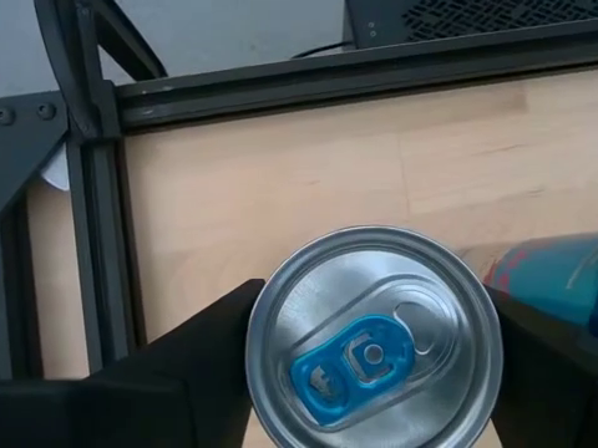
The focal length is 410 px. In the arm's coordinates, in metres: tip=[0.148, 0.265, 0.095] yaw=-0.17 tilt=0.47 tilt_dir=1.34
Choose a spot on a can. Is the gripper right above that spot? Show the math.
Can: pixel (375, 361)
Where the gripper would land: (370, 297)
Error right in the image ≈ -0.002 m
Error up in the image ≈ -0.011 m
Image right, in the arm's axes = (cos(yaw), sin(yaw)) = (cos(-0.17), sin(-0.17)) = (0.986, -0.169)
Image up, in the arm's axes = (-sin(yaw), cos(yaw)) = (0.169, 0.986)
Move = error right × image right + error up × image up = -0.002 × (0.986, -0.169) + (-0.011) × (0.169, 0.986) = (-0.004, -0.011) m
New position = tip + move = (0.148, 0.265) + (-0.004, -0.011) = (0.144, 0.254) m
Distance to move = √((-0.004)² + (-0.011)²) = 0.012 m
Lined up (within 0.02 m)? 0.012 < 0.02, so yes
